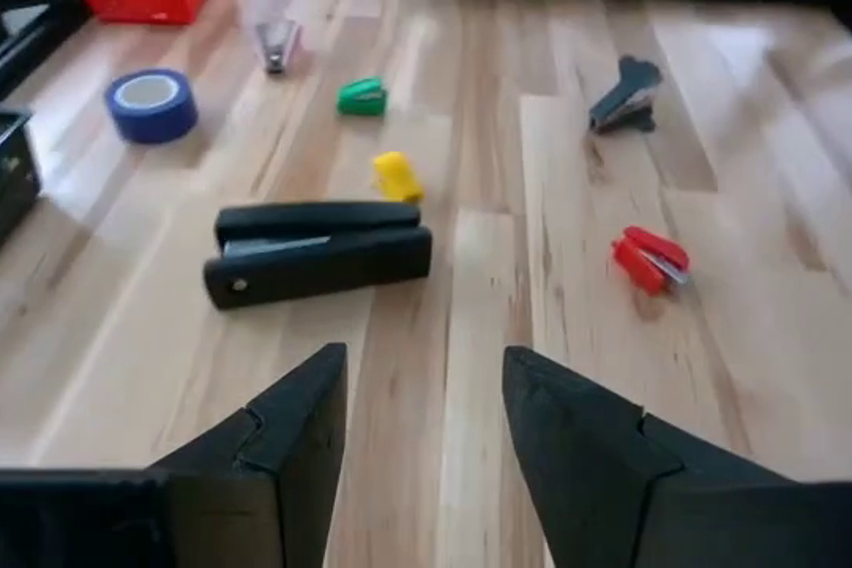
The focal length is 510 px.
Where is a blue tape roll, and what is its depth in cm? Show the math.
Location: (150, 101)
Endpoints: (114, 118), (191, 95)
Apparent size = sqrt((191 - 114)^2 + (118 - 95)^2) = 80 px
Actual size: about 5.6 cm
Depth = focal length * actual size / apparent size = 510 * 5.6 / 80 = 35.7 cm
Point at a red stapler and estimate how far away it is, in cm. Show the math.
Location: (652, 257)
Endpoints: (624, 231), (676, 283)
Apparent size = sqrt((676 - 624)^2 + (283 - 231)^2) = 74 px
Actual size: about 4.1 cm
Depth = focal length * actual size / apparent size = 510 * 4.1 / 74 = 28.3 cm
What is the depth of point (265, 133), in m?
0.382
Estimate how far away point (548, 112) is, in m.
0.402
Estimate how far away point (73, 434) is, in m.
0.238
